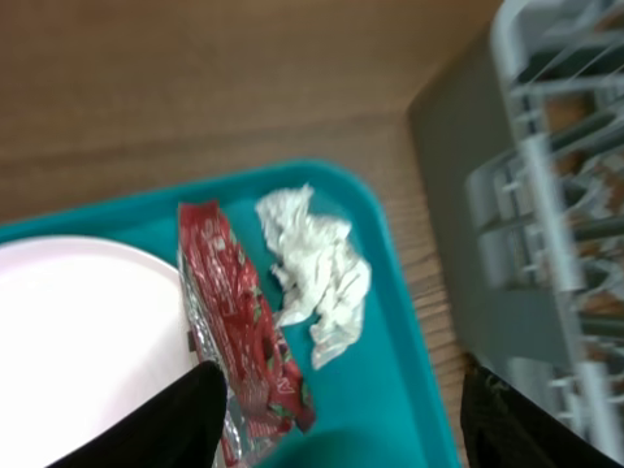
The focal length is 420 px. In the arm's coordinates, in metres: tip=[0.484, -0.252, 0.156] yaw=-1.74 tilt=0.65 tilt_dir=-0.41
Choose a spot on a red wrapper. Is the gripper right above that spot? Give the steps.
Red wrapper: at (238, 339)
Spot straight below the gripper: (295, 336)
Error right in the picture ≈ -0.030 m
Error up in the picture ≈ 0.001 m
Picture right, in the arm's axes = (cos(yaw), sin(yaw)) = (cos(-1.74), sin(-1.74)) = (-0.168, -0.986)
Picture up, in the arm's axes = (-sin(yaw), cos(yaw)) = (0.986, -0.168)
Move = error right · picture right + error up · picture up = -0.030 · (-0.168, -0.986) + 0.001 · (0.986, -0.168) = (0.006, 0.029) m
Target = tip + move = (0.484, -0.252) + (0.006, 0.029) = (0.490, -0.223) m
Length of the move = √(0.006² + 0.029²) = 0.030 m
Lined up (within 0.02 m)? 0.030 ≥ 0.02, so no
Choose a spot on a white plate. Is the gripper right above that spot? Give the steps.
White plate: at (56, 320)
Spot straight below the gripper: (295, 336)
Error right in the picture ≈ -0.125 m
Error up in the picture ≈ 0.008 m
Picture right, in the arm's axes = (cos(yaw), sin(yaw)) = (cos(-1.74), sin(-1.74)) = (-0.168, -0.986)
Picture up, in the arm's axes = (-sin(yaw), cos(yaw)) = (0.986, -0.168)
Move = error right · picture right + error up · picture up = -0.125 · (-0.168, -0.986) + 0.008 · (0.986, -0.168) = (0.029, 0.122) m
Target = tip + move = (0.484, -0.252) + (0.029, 0.122) = (0.513, -0.130) m
Length of the move = √(0.029² + 0.122²) = 0.125 m
Lined up (within 0.02 m)? 0.125 ≥ 0.02, so no
